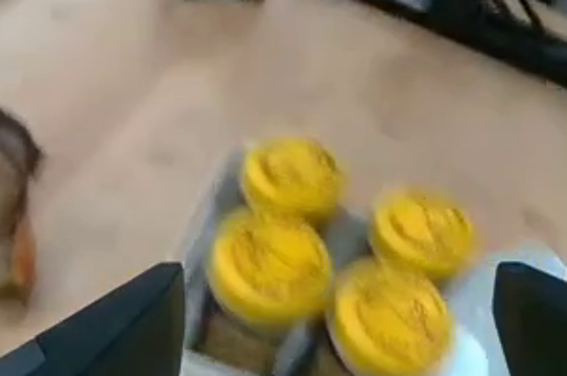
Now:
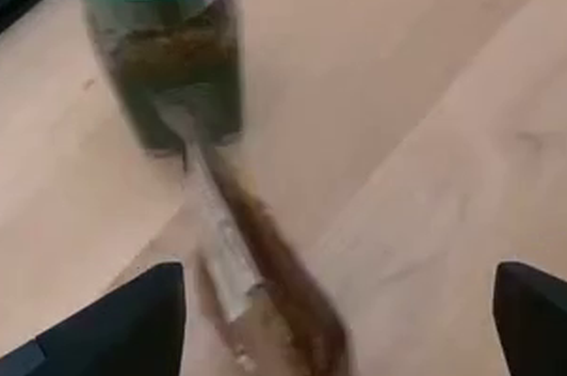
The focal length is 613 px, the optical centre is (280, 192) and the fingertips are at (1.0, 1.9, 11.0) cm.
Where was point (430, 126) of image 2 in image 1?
[97, 159]
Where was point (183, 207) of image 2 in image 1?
out of view
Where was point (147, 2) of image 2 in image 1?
out of view
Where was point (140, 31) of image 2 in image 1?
out of view
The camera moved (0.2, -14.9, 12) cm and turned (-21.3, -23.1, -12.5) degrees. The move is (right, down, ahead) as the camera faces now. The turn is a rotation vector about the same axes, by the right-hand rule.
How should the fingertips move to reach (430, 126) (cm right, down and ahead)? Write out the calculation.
Match in image 1: (97, 159)
Lens distortion: small
With the camera's turn undone = (97, 159) rotated by (21.3, 23.1, 12.5) degrees = (384, -97)
Parallax in y = -97 − 126 = -223 px
Pixels from centre = -97 − 192 = -289 px
Depth = (focal length × move down − pixels from centre × move ahead) / parallax = (613 × (-14.9) − (-289) × 12) / (-223) = (-9133.7 − (-3468)) / (-223) = -5665.7 / (-223) = 25.4 cm
Right of the camera = (x − centre x) × depth / focal length = (430 − 280) × 25.4 / 613 = 6.2 cm
Down from the camera = (y − centre y) × depth / focal length = (126 − 192) × 25.4 / 613 = -2.7 cm
From the fingertips = (right, down, depth) − fingertips = (6.2, -2.7, 25.4) − (1.0, 1.9, 11.0) = (5.2, -4.6, 14.4) cm
Between the fingers? no
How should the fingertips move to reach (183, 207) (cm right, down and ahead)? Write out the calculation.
Match in image 1: out of view, so can't triangulate
Depth by eye ≈ 23.8 cm
Right of the camera = (x − centre x) × depth / focal length = (183 − 280) × 23.8 / 613 = -3.8 cm
Down from the camera = (y − centre y) × depth / focal length = (207 − 192) × 23.8 / 613 = 0.6 cm
From the fingertips = (right, down, depth) − fingertips = (-3.8, 0.6, 23.8) − (1.0, 1.9, 11.0) = (-4.8, -1.3, 12.8) cm
Between the fingers? no
